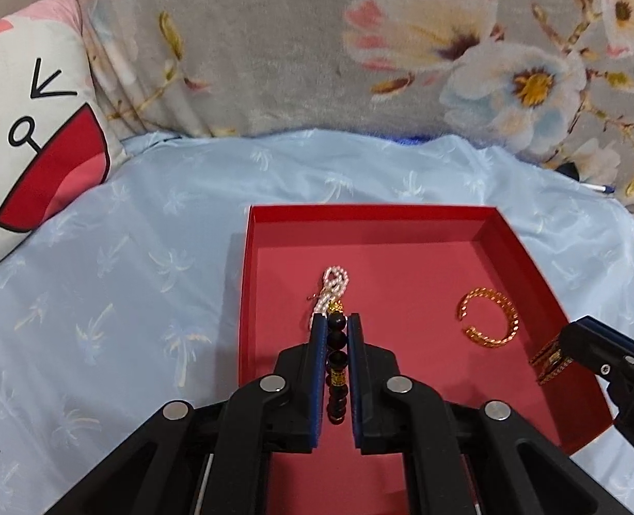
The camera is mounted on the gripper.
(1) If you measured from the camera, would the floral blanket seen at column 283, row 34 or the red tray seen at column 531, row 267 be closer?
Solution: The red tray
